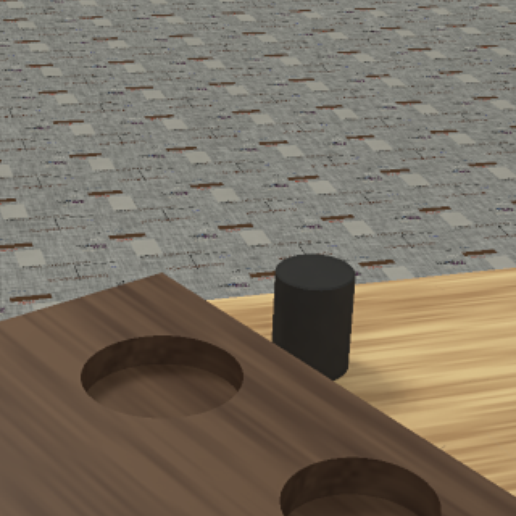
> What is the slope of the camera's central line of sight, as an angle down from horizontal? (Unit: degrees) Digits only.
26
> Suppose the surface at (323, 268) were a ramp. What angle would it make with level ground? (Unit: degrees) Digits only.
0
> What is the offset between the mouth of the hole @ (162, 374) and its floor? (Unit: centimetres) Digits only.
1.1
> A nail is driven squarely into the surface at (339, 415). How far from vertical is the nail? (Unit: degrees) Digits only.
0
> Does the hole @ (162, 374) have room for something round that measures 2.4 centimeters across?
yes
